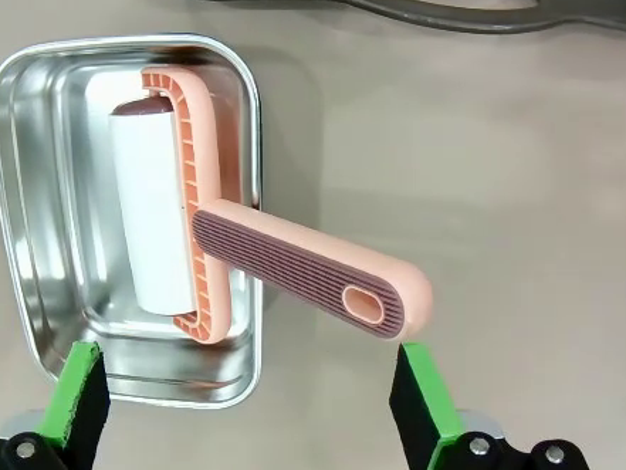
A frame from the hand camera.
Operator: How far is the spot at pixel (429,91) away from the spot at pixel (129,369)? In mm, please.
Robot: 223 millimeters
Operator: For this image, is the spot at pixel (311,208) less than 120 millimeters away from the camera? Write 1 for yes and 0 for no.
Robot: 0
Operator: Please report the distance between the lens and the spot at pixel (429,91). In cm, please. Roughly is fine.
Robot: Around 25 centimeters.
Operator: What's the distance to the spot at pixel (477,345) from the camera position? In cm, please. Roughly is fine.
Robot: It's roughly 31 centimeters from the lens.
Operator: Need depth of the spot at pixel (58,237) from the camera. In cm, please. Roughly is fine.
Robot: About 27 centimeters from the camera.
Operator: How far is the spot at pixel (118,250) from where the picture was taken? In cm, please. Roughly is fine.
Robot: Maybe 28 centimeters.
